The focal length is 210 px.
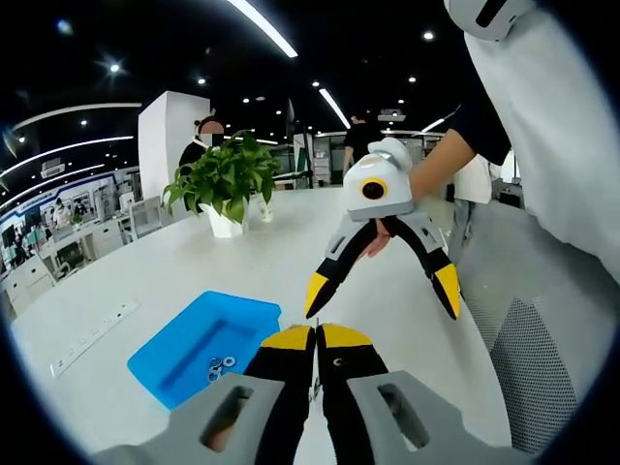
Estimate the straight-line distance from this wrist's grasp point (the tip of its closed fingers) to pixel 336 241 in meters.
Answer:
0.136

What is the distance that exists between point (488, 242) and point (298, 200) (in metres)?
1.100

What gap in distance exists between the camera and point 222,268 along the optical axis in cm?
42.9

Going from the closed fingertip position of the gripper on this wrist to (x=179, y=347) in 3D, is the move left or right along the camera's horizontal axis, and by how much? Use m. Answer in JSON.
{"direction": "left", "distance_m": 0.169}

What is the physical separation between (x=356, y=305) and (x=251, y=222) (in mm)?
640

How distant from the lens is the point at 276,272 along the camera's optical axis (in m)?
0.404

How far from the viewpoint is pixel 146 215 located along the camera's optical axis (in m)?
1.855

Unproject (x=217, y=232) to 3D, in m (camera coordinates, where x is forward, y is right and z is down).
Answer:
(0.645, -0.328, -0.001)

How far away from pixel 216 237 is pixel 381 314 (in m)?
0.590

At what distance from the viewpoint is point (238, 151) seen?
581 millimetres

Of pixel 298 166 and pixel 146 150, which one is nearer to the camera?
pixel 298 166

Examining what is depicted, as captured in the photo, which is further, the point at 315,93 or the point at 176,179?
the point at 315,93

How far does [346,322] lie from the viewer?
257 millimetres

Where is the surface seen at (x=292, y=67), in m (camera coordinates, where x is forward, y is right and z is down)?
(2.600, -0.365, -2.801)

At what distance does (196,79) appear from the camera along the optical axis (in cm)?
222.2

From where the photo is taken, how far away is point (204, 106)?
2.813 meters

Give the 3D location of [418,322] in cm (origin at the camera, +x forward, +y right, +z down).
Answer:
(23.3, 14.2, 12.1)

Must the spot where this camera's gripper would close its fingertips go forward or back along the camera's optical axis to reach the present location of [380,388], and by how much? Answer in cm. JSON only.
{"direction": "back", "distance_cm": 6.5}

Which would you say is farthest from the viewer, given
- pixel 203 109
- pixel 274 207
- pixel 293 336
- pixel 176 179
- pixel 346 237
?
pixel 203 109

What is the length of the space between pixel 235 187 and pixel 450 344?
59.4 centimetres

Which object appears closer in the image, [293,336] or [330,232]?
[293,336]

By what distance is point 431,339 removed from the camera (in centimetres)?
19.8

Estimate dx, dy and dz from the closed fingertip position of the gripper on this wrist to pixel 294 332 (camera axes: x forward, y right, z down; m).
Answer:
(-0.015, -0.014, -0.005)

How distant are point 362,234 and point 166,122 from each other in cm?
342.2

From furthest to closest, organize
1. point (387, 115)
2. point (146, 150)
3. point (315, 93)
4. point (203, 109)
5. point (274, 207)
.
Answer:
point (387, 115), point (315, 93), point (203, 109), point (146, 150), point (274, 207)

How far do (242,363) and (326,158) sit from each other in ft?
18.057

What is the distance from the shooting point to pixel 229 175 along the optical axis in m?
0.487
